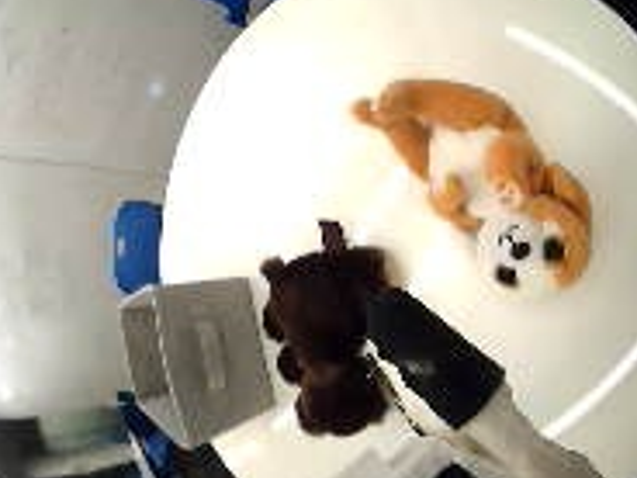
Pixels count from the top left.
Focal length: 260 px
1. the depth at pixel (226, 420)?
31.1 cm
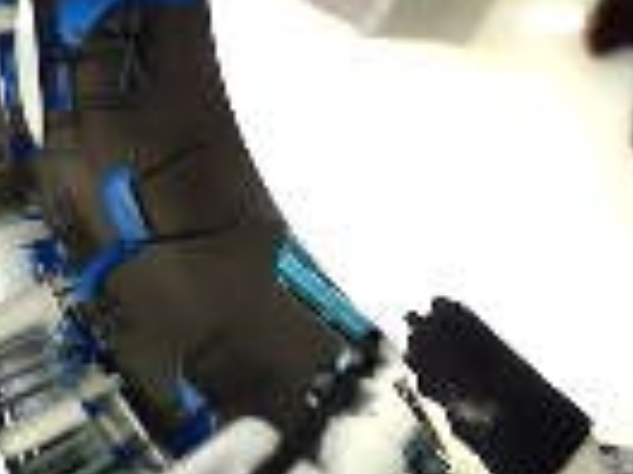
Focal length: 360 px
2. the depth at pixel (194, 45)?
187.8 cm
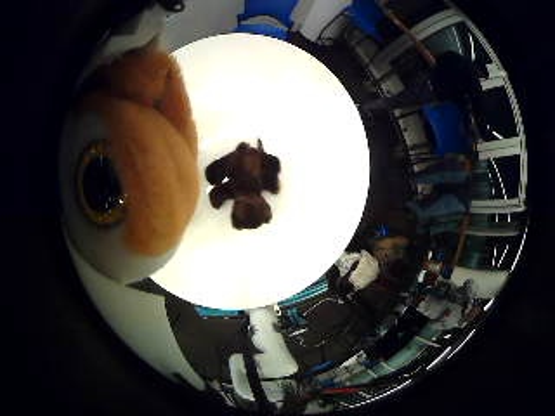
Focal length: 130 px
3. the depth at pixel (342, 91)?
46.8 cm
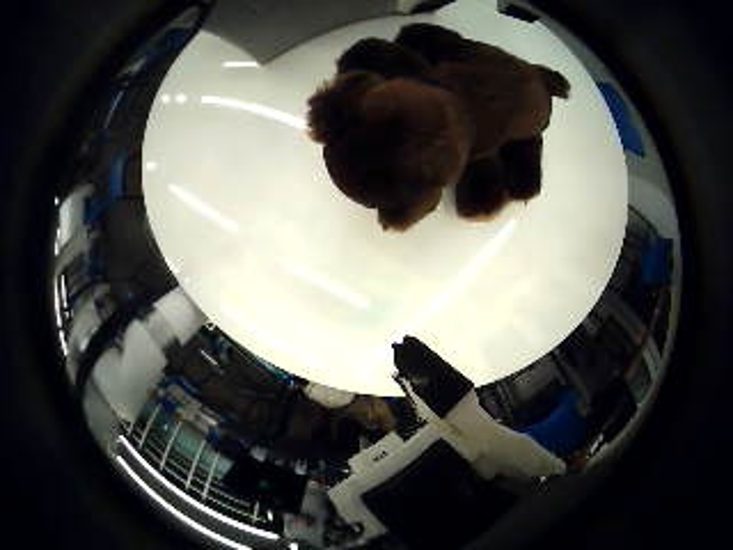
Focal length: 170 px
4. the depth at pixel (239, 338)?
25.1 cm
